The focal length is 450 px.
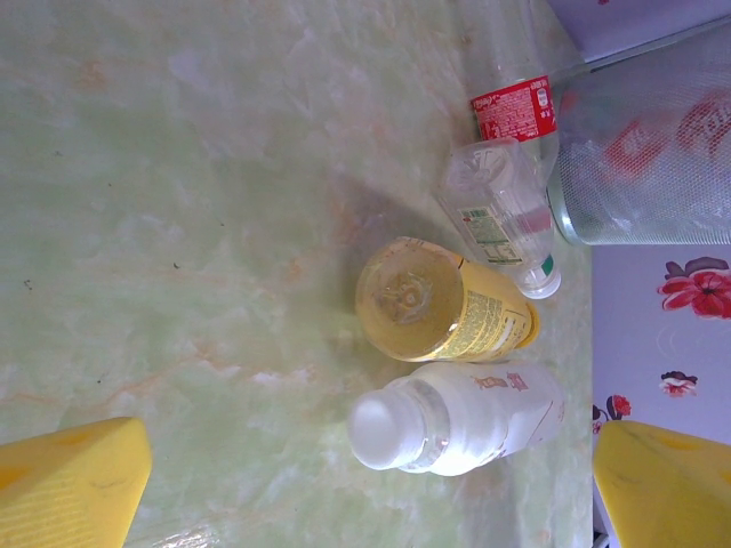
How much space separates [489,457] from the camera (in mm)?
271

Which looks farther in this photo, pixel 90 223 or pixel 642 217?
pixel 642 217

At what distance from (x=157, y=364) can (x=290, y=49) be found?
0.581 feet

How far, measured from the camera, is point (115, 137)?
0.576 ft

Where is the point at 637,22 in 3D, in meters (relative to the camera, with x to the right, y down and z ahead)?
(0.383, -0.354, 0.625)

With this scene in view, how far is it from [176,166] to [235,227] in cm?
3.8

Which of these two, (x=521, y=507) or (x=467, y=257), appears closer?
(x=467, y=257)

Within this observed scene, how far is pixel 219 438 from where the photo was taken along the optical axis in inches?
8.05

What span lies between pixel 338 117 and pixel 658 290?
24.00 inches

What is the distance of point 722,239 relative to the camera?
479 millimetres

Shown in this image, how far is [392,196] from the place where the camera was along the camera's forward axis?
30.8 cm

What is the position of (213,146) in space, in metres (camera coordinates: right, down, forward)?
(-0.071, -0.059, 0.207)

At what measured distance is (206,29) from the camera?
20.7 centimetres

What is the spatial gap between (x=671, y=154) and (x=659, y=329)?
32.3 centimetres

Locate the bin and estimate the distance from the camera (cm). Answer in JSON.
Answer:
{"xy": [650, 171], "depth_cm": 45.9}

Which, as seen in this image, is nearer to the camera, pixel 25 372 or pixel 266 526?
pixel 25 372

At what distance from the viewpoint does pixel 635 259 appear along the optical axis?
0.686 metres

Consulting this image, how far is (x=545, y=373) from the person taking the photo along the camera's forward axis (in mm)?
355
